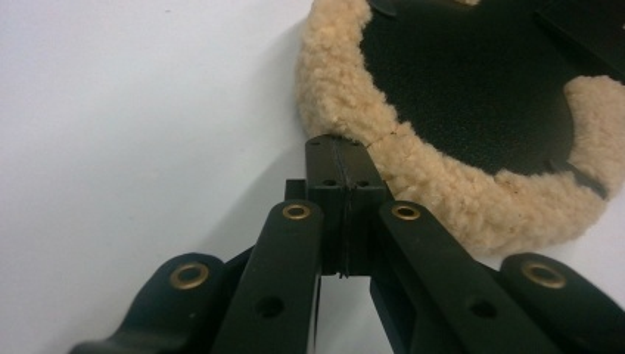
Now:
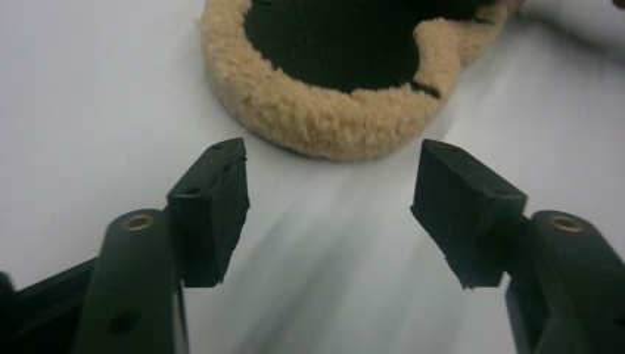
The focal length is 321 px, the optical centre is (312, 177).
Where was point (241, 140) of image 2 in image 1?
on the gripper
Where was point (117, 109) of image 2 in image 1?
[240, 189]
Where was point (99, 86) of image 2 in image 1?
[210, 151]
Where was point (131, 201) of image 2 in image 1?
hidden
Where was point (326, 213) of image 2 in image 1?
hidden
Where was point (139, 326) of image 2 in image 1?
on the gripper
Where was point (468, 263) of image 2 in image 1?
on the gripper
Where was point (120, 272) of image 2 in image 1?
on the gripper
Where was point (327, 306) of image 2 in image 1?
out of view
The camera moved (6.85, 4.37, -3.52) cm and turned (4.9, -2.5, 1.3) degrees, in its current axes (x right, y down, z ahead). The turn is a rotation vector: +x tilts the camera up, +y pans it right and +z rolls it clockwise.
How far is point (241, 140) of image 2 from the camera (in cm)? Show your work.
Same point in image 1: it moves with the camera, so can't triangulate
Depth ≈ 9.6 cm
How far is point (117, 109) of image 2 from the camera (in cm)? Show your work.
Same point in image 1: (240, 189)
Lens distortion: small
Corrected for the turn = (240, 189) rotated by (-4.9, 2.5, -1.3) degrees = (255, 218)
Disparity in x = 255 - 117 = 138 px
Pixels from centre = 255 - 312 = -57 px
Depth = (focal length × move right - pixels from centre × move ahead) / disparity = (321 × 6.85 - (-57) × (-3.52)) / 138 = (2198.85 - 200.64) / 138 = 1998.21 / 138 = 14.5 cm
